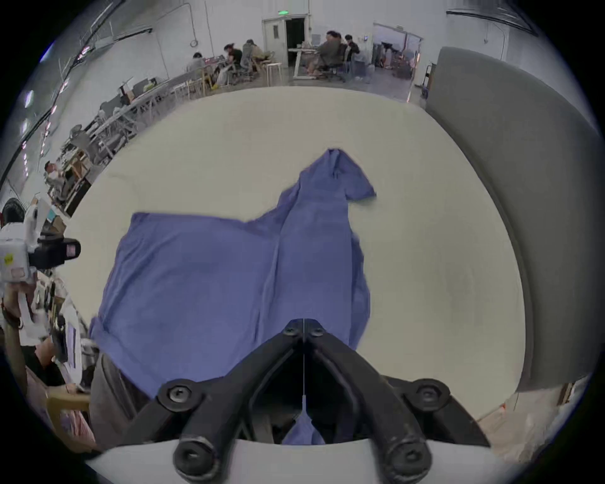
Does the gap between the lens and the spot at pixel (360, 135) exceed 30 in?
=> No.
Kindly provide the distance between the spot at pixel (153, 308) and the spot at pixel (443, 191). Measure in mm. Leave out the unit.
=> 696
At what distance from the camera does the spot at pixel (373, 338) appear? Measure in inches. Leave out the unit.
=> 8.8
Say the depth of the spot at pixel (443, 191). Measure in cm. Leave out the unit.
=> 37.1
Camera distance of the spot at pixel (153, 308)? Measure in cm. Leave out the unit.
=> 22.4
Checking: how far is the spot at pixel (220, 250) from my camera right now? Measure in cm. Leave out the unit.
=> 27.8
